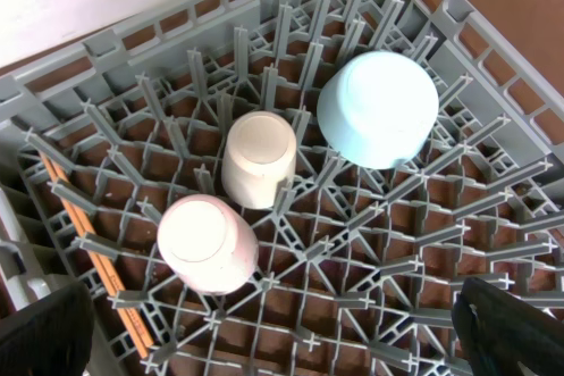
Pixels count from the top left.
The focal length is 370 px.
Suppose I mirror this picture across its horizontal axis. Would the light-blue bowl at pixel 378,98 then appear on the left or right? right
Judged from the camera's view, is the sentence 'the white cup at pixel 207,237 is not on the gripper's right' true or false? true
